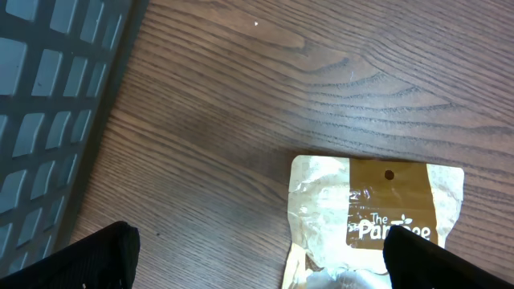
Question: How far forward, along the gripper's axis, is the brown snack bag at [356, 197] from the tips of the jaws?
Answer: 3 in forward.

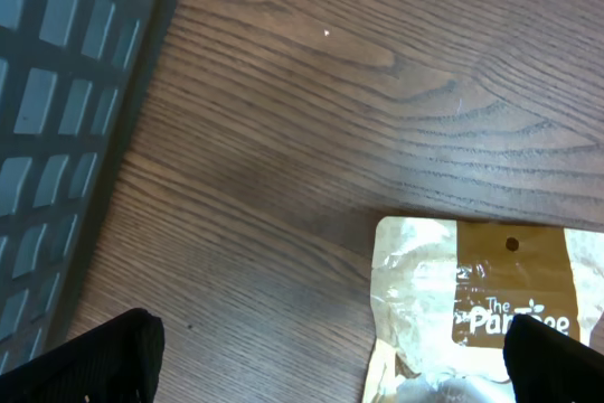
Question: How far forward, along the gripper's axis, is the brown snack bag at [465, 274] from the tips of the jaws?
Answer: 3 in forward.

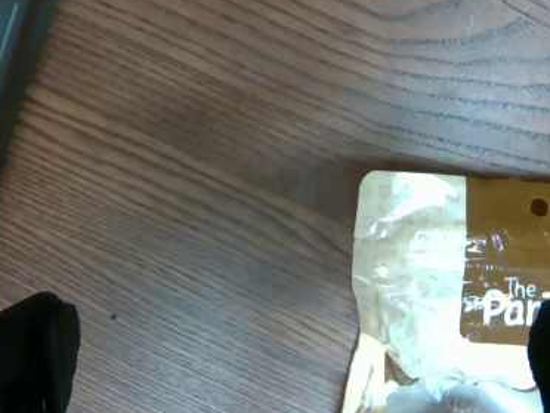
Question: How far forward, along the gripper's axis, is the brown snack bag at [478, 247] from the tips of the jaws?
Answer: 3 in forward.

